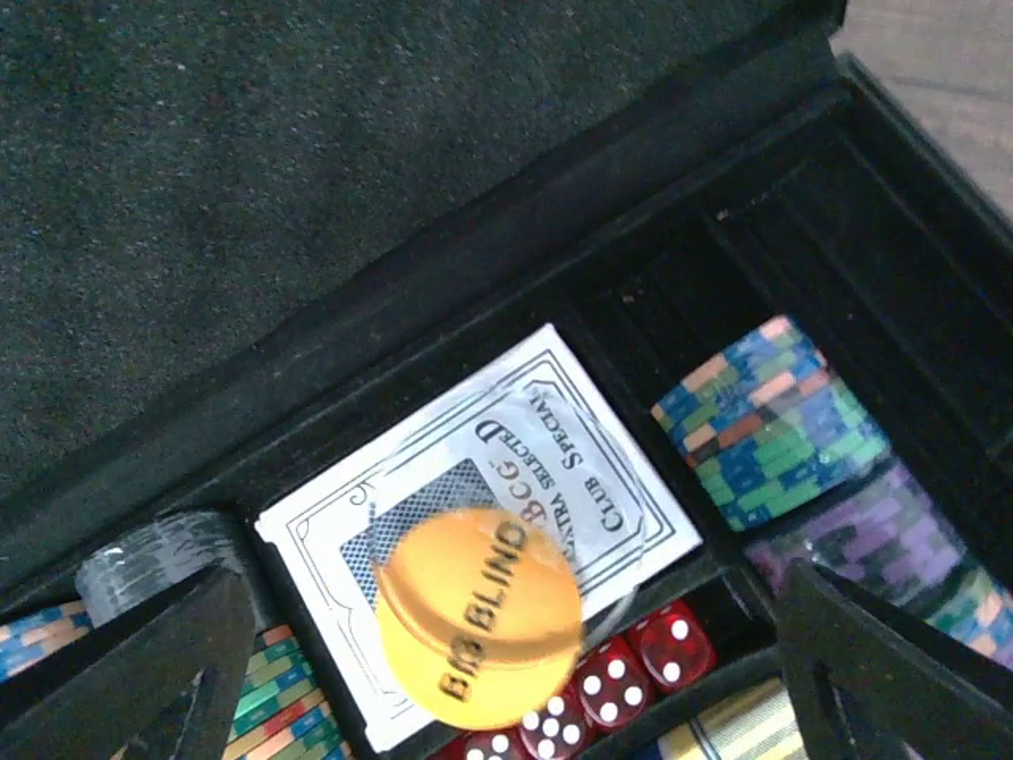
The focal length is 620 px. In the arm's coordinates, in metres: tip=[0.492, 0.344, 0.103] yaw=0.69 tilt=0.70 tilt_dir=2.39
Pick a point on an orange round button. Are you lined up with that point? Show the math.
Orange round button: pixel (480, 597)
Where the gripper would land if lowered vertically: (535, 582)
Offset right in the image: about -0.013 m
Offset up in the image: about -0.003 m
Image right, in the arm's axes = (cos(yaw), sin(yaw)) = (cos(0.69), sin(0.69)) = (0.771, 0.637)
Image up, in the arm's axes = (-sin(yaw), cos(yaw)) = (-0.637, 0.771)
Move = offset right * image right + offset up * image up = -0.013 * (0.771, 0.637) + (-0.003) * (-0.637, 0.771) = (-0.008, -0.011) m
Goal = tip + move = (0.492, 0.344) + (-0.008, -0.011) = (0.484, 0.333) m
Distance to move = sqrt((-0.008)^2 + (-0.011)^2) = 0.014 m
Lined up (within 0.02 m)? 0.014 < 0.02, so yes
